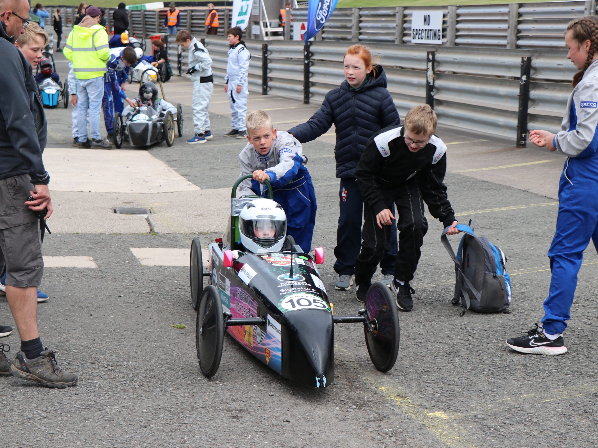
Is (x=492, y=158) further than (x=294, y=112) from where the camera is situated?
No

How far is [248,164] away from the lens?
17.3 feet

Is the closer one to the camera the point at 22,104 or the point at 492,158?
the point at 22,104

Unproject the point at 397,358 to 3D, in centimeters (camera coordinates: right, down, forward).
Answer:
(61, 84, 430)

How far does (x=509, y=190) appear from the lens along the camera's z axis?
906cm

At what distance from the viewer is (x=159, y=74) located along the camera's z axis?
14641 mm

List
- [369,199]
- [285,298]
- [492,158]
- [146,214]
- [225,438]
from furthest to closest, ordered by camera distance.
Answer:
[492,158] → [146,214] → [369,199] → [285,298] → [225,438]

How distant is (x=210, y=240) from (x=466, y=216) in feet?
9.65

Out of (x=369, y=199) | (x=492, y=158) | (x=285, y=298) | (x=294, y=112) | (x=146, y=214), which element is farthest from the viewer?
(x=294, y=112)

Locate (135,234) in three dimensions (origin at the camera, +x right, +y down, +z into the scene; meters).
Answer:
(-1.76, 0.11, 7.37)

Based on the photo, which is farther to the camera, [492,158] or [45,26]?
[45,26]

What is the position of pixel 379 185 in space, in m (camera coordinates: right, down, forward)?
(0.61, -0.29, 5.22)

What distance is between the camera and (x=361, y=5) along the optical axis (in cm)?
3484

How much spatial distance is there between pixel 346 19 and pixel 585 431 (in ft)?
61.3

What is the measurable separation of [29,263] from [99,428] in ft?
3.24

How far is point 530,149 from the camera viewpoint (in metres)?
11.3

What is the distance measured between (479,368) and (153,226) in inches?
179

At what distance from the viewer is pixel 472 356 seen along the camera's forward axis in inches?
170

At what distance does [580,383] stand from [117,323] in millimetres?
3050

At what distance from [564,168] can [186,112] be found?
44.4 ft

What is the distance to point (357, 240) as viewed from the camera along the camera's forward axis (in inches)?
223

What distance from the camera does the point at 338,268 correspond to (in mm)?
5787

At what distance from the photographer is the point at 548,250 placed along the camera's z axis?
6.32 m
